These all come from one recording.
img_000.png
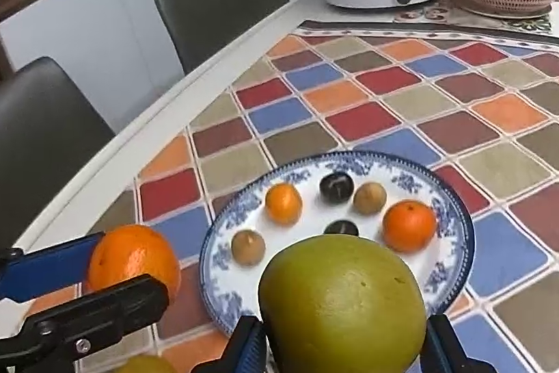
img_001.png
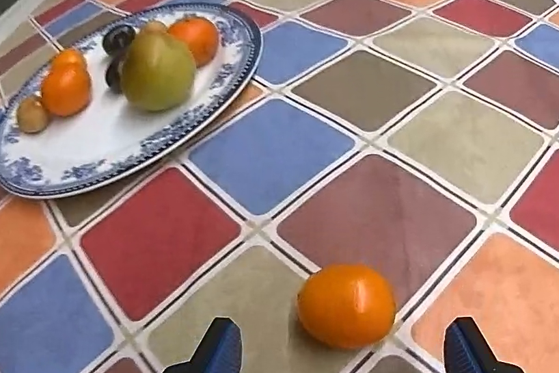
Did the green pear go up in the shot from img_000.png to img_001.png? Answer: Yes
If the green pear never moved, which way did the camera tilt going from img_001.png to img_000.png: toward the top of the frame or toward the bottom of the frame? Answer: Toward the top of the frame
